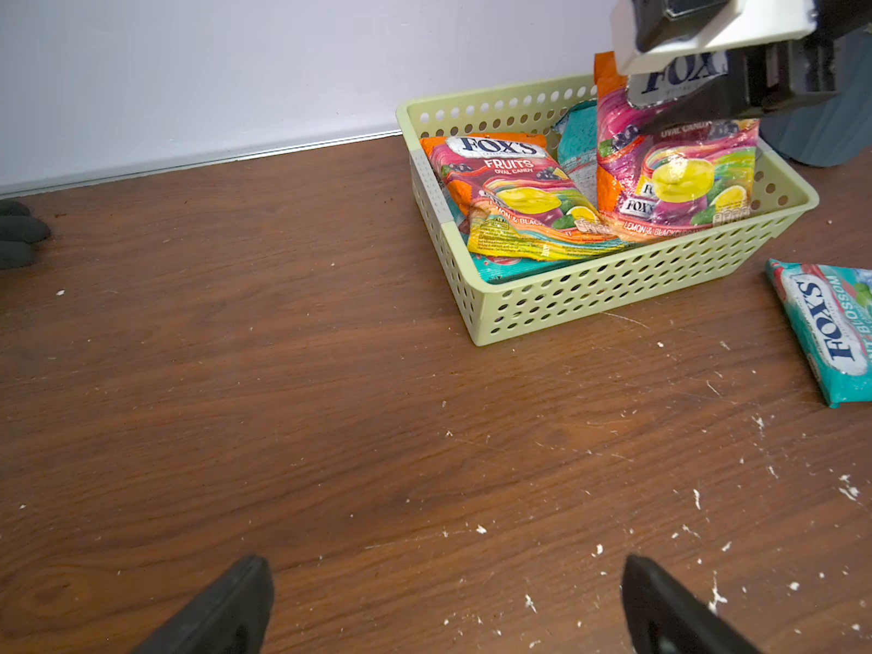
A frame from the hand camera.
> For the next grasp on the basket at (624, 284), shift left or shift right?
It's right for the basket at (624, 284).
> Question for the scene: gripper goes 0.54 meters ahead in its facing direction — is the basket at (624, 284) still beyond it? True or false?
false
